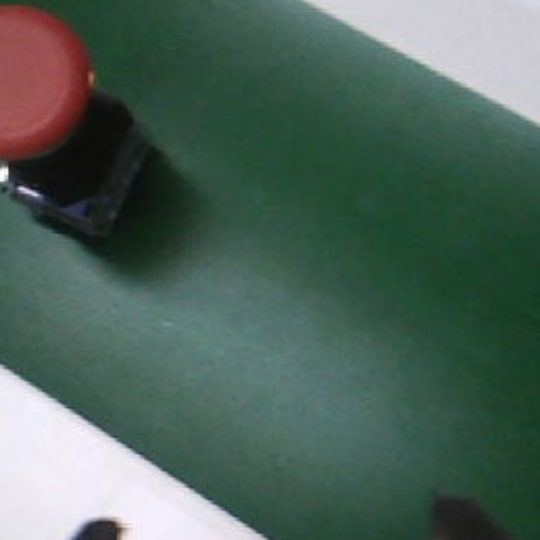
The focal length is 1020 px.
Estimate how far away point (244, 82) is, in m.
0.317
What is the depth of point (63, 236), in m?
0.309
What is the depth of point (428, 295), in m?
0.298
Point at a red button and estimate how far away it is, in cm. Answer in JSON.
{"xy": [13, 78], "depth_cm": 23.1}
